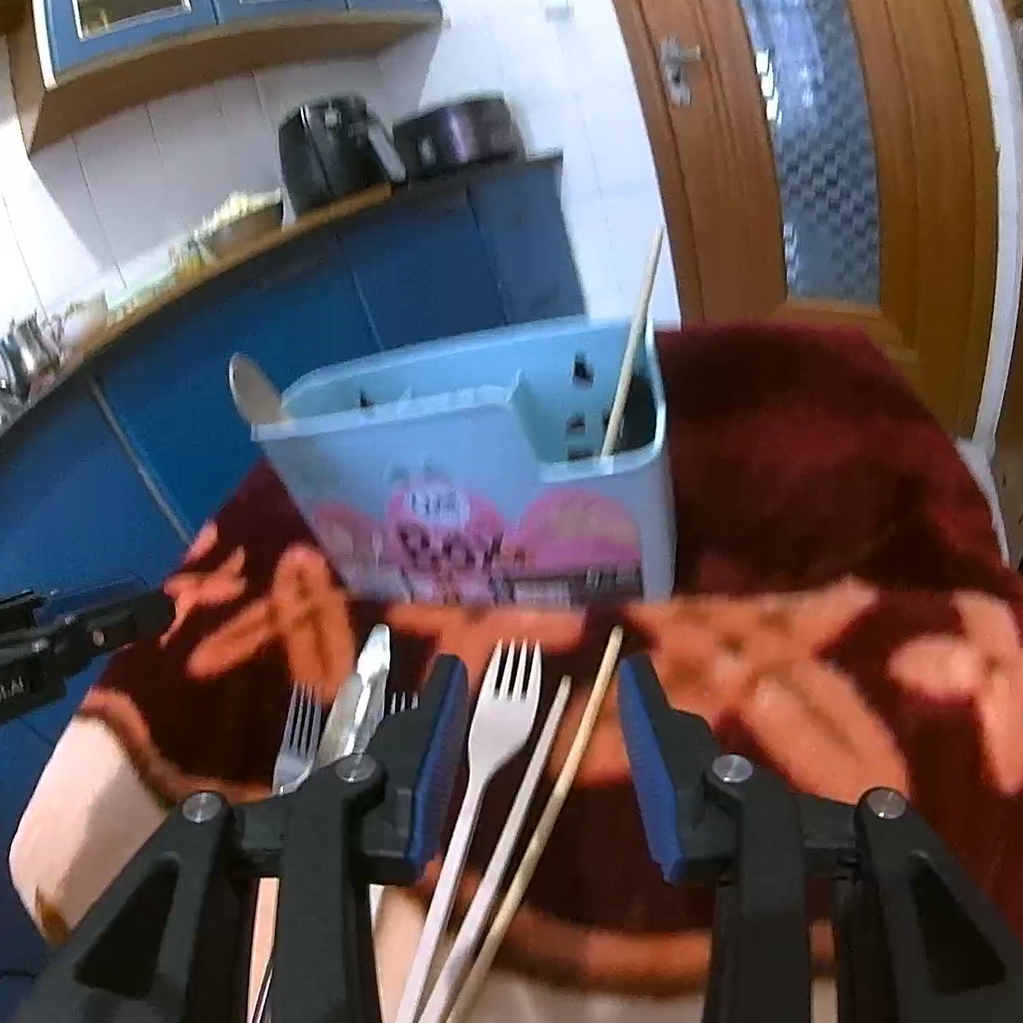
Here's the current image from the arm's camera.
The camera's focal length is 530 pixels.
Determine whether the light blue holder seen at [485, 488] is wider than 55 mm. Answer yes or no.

Yes.

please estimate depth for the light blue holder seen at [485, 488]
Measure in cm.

21.2 cm.

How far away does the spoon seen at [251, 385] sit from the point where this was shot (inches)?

8.8 in.

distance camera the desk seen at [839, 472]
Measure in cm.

26.1 cm.

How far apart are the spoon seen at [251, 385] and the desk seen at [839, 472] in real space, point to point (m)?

0.311 m.

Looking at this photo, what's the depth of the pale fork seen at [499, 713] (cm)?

20.8 cm.

